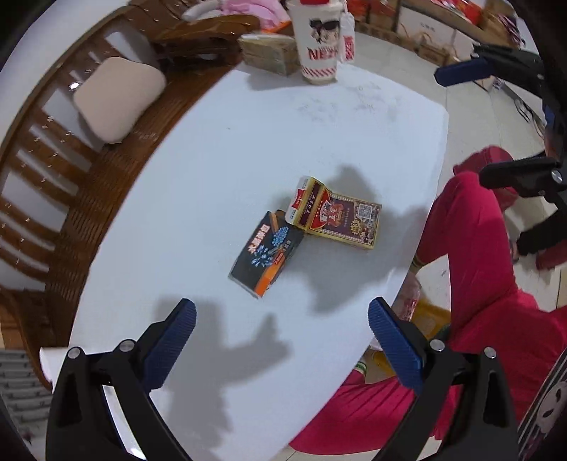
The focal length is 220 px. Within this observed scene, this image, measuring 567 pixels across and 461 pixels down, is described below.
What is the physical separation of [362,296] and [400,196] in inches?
5.86

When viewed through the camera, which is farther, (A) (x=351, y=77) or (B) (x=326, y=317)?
(A) (x=351, y=77)

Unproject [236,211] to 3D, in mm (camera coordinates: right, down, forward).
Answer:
(-63, -38, 296)

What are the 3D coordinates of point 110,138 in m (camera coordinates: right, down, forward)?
(-0.738, -0.431, 0.643)

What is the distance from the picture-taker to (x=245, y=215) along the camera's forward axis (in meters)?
0.29

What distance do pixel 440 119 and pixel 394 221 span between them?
26.6 centimetres

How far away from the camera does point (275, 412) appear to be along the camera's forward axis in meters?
0.22

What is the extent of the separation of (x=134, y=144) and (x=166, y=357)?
0.95 metres

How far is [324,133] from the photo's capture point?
30.8cm

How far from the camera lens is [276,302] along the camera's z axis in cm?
26.0

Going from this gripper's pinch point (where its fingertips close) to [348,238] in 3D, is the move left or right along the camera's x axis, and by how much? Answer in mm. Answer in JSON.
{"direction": "right", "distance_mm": 78}

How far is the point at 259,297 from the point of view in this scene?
0.26 meters

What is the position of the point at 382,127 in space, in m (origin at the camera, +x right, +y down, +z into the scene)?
(0.167, -0.184, 0.299)

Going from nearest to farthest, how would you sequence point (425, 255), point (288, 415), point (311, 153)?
point (288, 415)
point (311, 153)
point (425, 255)

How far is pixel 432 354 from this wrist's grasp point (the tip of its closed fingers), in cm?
9.2

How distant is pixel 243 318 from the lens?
0.26 metres

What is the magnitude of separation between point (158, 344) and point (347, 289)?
0.23 meters

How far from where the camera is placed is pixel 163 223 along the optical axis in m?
0.31

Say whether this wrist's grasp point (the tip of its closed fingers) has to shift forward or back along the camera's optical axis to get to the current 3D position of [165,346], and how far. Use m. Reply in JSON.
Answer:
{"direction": "back", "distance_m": 0.056}

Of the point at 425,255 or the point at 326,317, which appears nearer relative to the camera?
the point at 326,317

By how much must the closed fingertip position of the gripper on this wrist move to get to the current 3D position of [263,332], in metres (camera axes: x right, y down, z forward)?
(-0.022, 0.082, 0.122)

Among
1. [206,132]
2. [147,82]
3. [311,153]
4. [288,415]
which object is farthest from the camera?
[147,82]

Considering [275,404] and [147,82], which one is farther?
[147,82]

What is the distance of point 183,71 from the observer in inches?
31.21

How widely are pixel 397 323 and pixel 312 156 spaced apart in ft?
0.89

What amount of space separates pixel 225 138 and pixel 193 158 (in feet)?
0.21

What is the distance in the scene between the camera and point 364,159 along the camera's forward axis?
0.29 m
